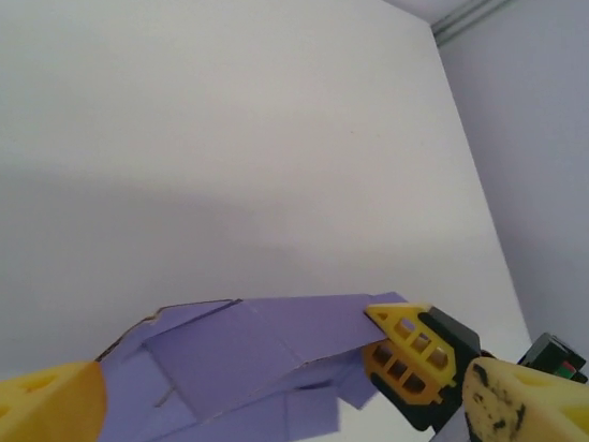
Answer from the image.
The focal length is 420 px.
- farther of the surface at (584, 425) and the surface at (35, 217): the surface at (35, 217)
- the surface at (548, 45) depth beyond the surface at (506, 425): 59.1 cm
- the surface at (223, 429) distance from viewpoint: 28.2 cm
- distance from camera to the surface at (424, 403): 22.6 cm
